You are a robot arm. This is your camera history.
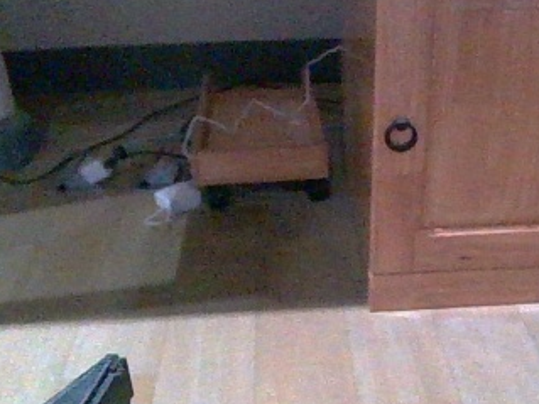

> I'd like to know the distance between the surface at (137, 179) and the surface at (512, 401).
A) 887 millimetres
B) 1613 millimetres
A) 887 millimetres
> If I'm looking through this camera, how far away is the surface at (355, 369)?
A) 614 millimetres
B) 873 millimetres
B) 873 millimetres
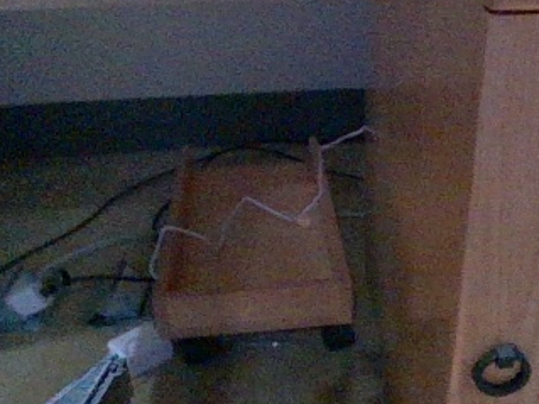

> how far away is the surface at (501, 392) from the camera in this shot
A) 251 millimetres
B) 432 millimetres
B) 432 millimetres
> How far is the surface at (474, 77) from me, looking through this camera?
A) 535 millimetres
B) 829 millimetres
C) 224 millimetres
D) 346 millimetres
D) 346 millimetres
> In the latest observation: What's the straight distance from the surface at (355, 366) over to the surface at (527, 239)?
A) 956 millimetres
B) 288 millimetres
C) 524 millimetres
C) 524 millimetres
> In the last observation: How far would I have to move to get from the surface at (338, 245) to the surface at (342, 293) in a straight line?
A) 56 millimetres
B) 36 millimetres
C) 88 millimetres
C) 88 millimetres
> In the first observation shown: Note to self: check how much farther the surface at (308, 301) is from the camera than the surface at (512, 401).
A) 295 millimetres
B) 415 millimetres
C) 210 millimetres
C) 210 millimetres
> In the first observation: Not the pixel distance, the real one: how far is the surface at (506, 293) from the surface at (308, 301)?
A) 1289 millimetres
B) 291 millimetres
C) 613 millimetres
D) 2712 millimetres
B) 291 millimetres
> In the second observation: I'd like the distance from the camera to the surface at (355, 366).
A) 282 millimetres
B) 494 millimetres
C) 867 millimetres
C) 867 millimetres
